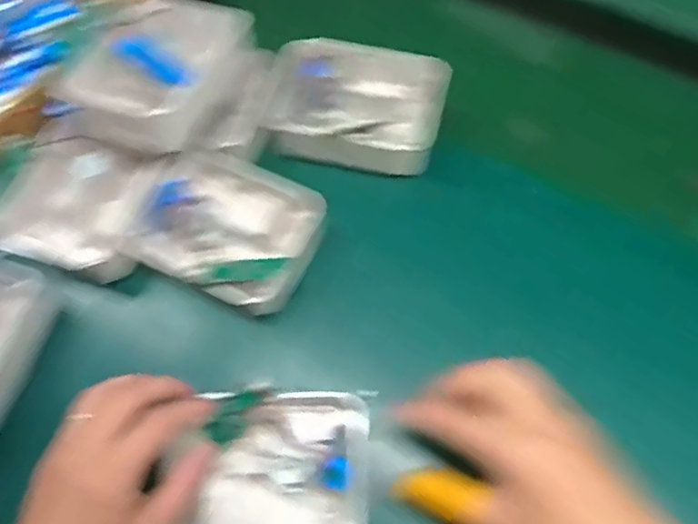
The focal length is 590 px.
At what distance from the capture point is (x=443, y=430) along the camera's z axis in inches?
13.47

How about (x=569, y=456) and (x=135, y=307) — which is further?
(x=135, y=307)

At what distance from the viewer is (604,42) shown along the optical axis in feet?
1.927

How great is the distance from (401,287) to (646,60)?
0.340 metres

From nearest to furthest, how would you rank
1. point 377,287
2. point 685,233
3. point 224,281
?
1. point 224,281
2. point 685,233
3. point 377,287

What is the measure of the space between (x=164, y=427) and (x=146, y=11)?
313 millimetres

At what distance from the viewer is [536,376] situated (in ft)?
1.127

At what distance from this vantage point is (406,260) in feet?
2.196

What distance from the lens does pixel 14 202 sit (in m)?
0.471

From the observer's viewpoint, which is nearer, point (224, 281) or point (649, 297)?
point (224, 281)

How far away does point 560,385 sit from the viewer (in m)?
0.621

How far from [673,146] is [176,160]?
1.563 feet

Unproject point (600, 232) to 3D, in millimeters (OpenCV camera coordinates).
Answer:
(267, -31, 624)

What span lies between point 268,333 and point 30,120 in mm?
309

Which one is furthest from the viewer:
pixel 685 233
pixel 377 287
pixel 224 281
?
pixel 377 287

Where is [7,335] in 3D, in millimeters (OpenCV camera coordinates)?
(-260, 56, 447)

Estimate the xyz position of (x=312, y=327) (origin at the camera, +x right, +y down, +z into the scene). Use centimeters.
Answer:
(-4.2, 7.4, 66.8)

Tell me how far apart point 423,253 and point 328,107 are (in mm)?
237

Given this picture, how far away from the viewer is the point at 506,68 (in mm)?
621

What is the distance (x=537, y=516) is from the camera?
31.5 cm

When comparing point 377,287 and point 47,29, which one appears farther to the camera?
point 377,287

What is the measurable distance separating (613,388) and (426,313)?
0.208 metres

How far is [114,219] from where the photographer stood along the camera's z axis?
48.5cm
